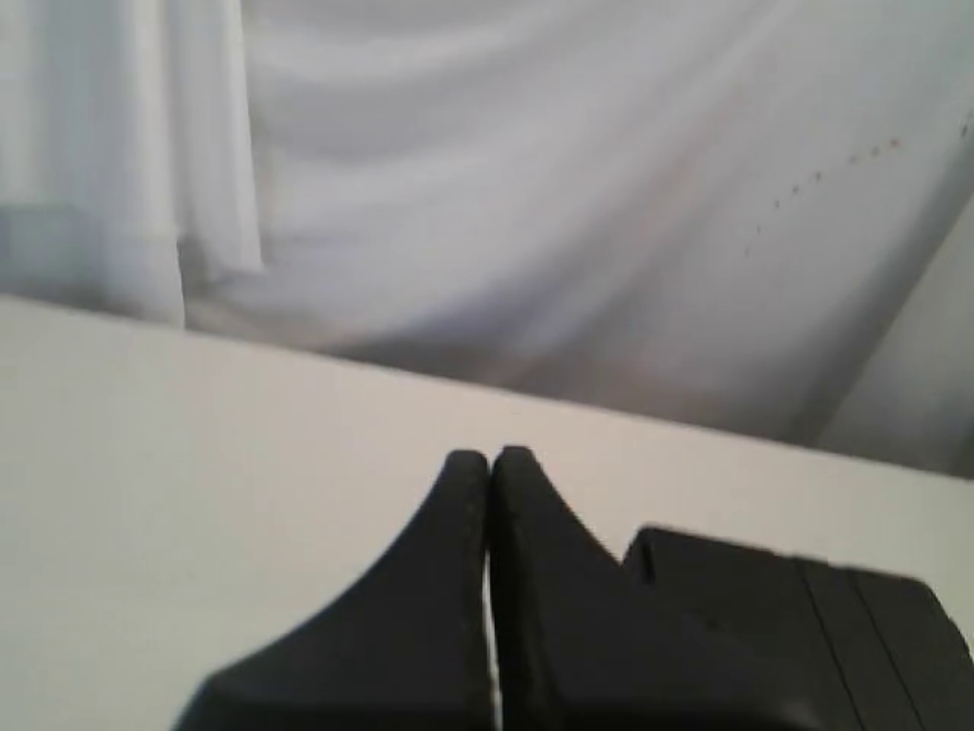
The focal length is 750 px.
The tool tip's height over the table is 0.313 m.
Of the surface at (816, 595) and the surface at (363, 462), the surface at (363, 462) is lower.
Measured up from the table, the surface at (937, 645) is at 0.056 m.
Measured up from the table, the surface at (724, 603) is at 0.057 m.
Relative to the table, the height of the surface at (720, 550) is 0.056 m.
